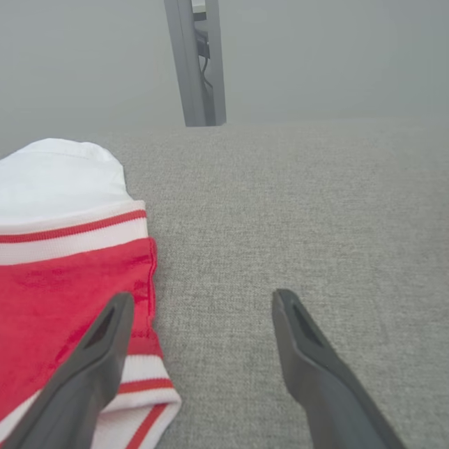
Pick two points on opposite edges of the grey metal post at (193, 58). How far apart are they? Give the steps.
Actual size ≈ 7.1 cm
Endpoints: (174, 60), (222, 56)
Size in pixels = √((222 - 174)² + (60 - 56)²) = 48 px
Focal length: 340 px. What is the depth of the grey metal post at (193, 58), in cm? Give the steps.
Distance = focal length · actual size / size in pixels = 340 · 7.1 / 48 = 50.3 cm
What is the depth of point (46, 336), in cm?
13.4
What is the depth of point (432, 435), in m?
0.101
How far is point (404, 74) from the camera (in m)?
0.467
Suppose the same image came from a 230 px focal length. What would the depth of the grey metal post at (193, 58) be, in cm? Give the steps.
Distance = focal length · actual size / size in pixels = 230 · 7.1 / 48 = 34.0 cm
